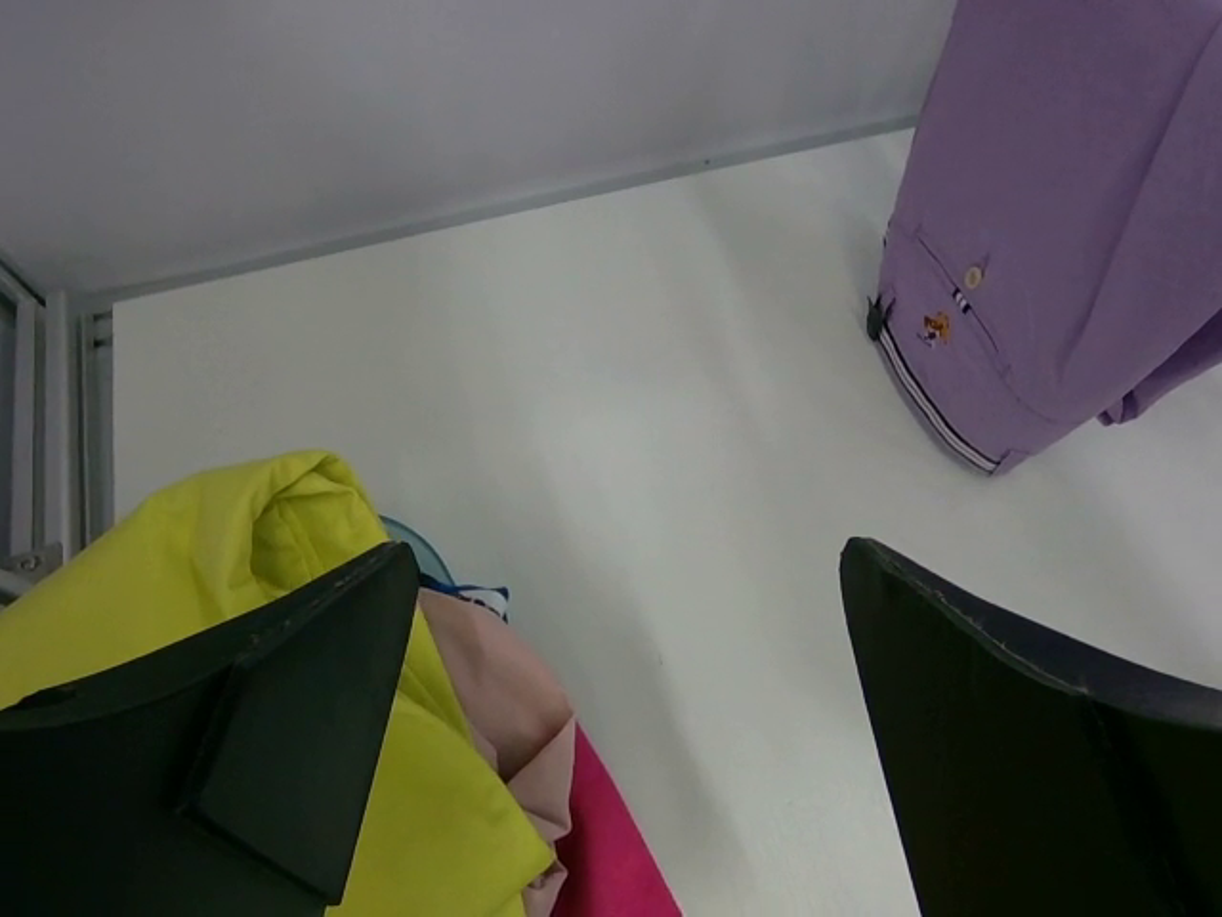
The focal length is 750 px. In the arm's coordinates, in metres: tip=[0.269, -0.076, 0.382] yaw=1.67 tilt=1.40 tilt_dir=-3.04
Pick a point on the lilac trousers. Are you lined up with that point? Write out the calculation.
Lilac trousers: at (1070, 230)
Going straight down, the gripper lands at: (624, 786)
Offset right in the picture ≈ 0.241 m
Offset up in the picture ≈ 0.254 m
Picture right, in the arm's axes = (cos(yaw), sin(yaw)) = (cos(1.67), sin(1.67)) = (-0.099, 0.995)
Picture up, in the arm's axes = (-sin(yaw), cos(yaw)) = (-0.995, -0.099)
Move = offset right * picture right + offset up * picture up = 0.241 * (-0.099, 0.995) + 0.254 * (-0.995, -0.099) = (-0.277, 0.215) m
Goal = tip + move = (0.269, -0.076) + (-0.277, 0.215) = (-0.008, 0.139) m
Length of the move = sqrt((-0.277)^2 + 0.215^2) = 0.351 m
Lined up (within 0.02 m)? 0.351 >= 0.02, so no
